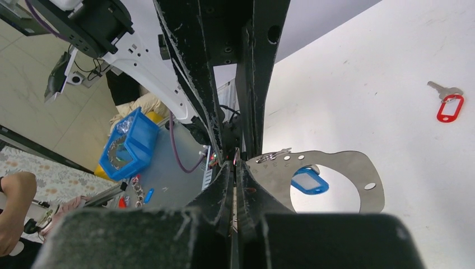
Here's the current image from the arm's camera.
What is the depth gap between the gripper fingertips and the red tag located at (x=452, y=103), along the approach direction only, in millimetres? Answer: Roughly 178 mm
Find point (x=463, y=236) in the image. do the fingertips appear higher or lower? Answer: Higher
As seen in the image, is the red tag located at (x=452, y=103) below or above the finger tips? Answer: Above
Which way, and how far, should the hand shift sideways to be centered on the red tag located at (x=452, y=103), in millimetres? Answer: Right: 314 mm
